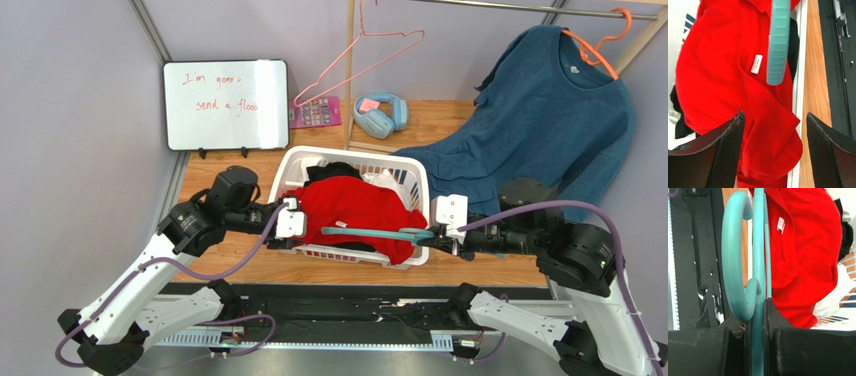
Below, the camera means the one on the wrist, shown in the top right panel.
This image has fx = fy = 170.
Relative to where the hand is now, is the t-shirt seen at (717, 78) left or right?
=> left
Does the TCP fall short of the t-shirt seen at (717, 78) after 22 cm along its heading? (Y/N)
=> N
